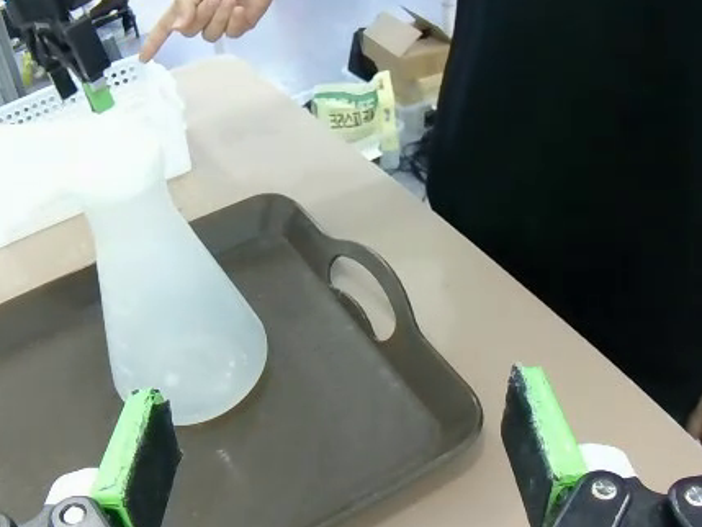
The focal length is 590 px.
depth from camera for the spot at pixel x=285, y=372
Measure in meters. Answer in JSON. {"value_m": 0.379}
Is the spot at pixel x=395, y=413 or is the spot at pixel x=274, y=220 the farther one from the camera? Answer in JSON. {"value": "spot at pixel x=274, y=220"}
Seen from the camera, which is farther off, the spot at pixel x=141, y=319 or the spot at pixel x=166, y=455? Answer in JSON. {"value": "spot at pixel x=141, y=319"}
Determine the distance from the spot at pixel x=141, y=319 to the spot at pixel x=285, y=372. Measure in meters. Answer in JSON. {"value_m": 0.109}
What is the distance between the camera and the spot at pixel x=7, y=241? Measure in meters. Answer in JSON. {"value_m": 0.526}
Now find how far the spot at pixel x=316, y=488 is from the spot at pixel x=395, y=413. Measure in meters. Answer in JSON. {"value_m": 0.066}
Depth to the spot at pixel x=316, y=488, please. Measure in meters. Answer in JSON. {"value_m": 0.315}
